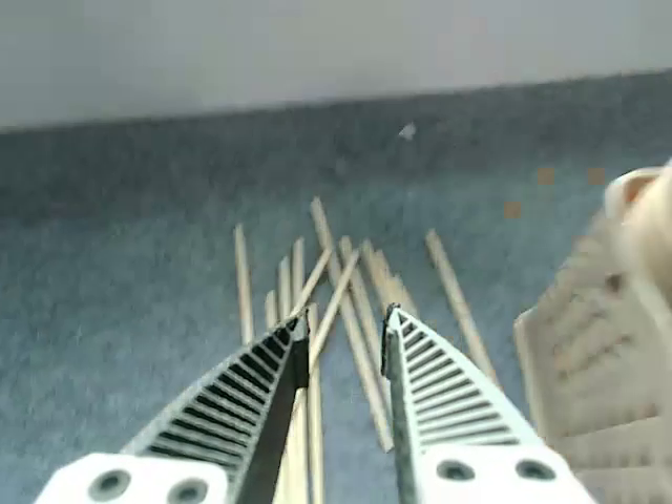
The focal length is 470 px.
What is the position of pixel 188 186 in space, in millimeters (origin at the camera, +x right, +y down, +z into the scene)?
(-114, -51, 369)

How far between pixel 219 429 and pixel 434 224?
0.273 meters

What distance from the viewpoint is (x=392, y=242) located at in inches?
13.18

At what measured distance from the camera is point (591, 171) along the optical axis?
13.79 inches

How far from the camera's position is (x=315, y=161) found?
37.1 cm

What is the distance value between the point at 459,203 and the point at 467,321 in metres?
0.090

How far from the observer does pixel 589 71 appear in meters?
0.430

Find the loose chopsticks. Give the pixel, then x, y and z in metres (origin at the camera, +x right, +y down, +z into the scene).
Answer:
(353, 300), at (0.012, 0.033, 0.316)

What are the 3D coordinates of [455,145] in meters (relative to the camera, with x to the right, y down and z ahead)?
(0.093, -0.083, 0.370)

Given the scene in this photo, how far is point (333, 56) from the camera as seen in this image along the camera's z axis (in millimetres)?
396

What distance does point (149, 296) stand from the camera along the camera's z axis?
12.98 inches

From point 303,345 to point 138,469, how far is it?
5.6cm

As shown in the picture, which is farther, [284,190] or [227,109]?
[227,109]

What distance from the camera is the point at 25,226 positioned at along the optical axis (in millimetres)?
365

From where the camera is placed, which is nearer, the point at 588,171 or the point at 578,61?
the point at 588,171

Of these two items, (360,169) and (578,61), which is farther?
(578,61)

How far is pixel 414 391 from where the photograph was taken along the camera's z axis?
9.7 cm

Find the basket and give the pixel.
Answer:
(592, 357)

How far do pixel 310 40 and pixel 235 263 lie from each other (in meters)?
0.190
